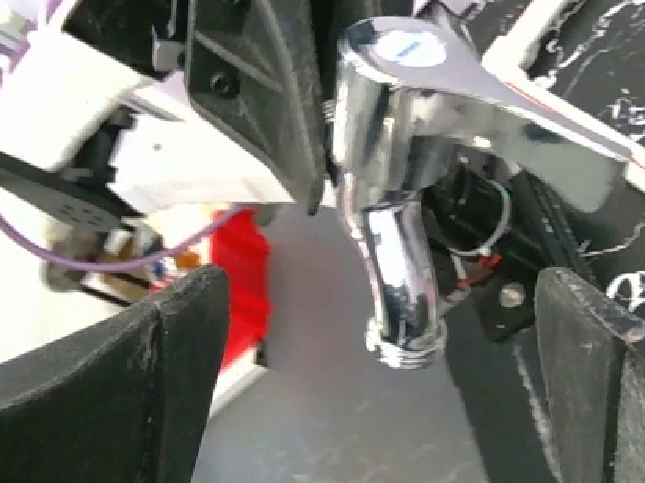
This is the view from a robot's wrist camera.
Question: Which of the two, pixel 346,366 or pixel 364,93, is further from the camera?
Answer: pixel 346,366

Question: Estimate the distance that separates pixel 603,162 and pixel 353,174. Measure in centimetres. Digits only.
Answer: 5.4

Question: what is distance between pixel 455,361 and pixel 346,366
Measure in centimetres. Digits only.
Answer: 13.1

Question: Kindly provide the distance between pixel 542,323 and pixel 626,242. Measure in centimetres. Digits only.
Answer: 33.6

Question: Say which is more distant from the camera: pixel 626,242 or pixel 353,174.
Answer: pixel 626,242

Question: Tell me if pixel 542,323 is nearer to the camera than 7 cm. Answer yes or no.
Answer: no

